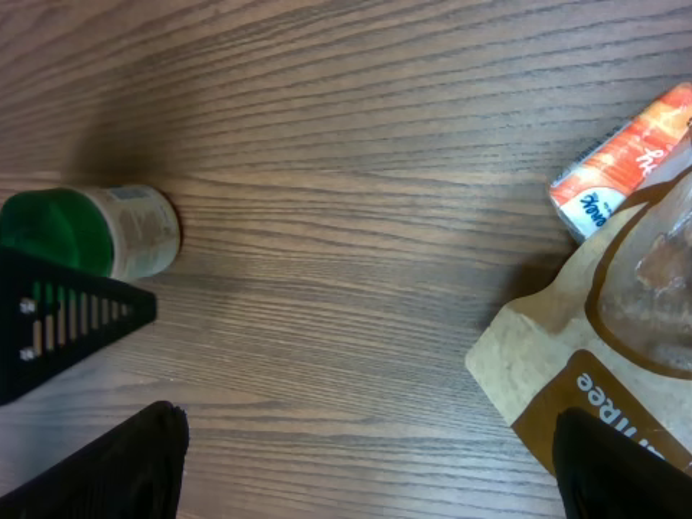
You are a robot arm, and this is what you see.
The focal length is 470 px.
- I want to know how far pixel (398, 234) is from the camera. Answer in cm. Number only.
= 28.2
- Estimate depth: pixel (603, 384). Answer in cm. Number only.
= 18.9
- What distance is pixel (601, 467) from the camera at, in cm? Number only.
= 7.3
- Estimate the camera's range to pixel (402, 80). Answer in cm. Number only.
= 26.4
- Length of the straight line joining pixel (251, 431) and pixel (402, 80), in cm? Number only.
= 27.1
